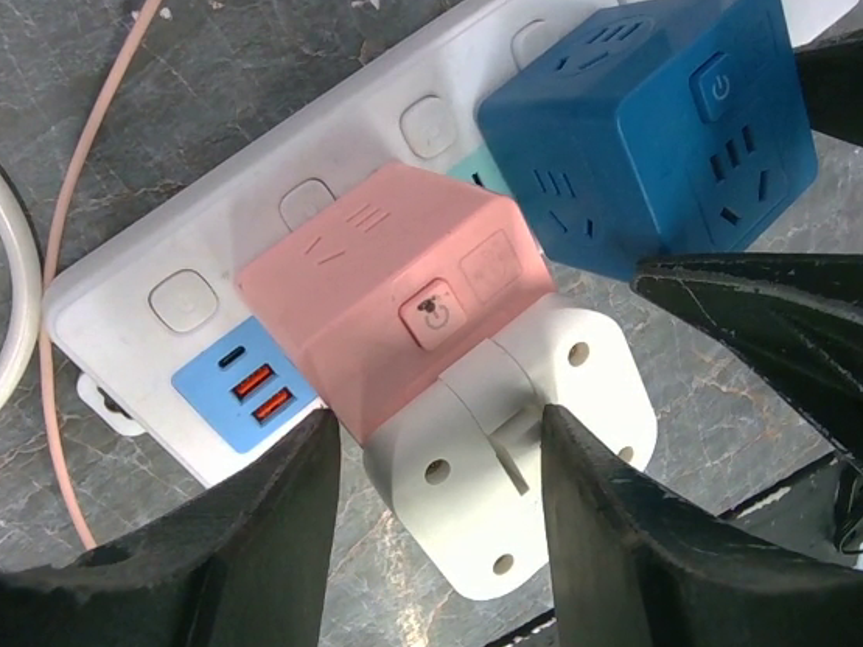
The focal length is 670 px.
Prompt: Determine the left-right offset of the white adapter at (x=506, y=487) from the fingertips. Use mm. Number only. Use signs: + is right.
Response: +15

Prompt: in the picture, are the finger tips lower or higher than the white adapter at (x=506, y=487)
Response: higher

